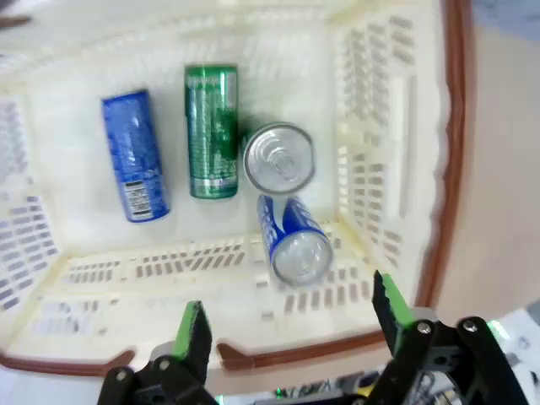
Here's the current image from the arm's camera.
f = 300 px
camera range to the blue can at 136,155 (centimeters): 27
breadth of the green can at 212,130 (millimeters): 49
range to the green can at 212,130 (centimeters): 27
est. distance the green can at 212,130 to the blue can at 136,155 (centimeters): 8
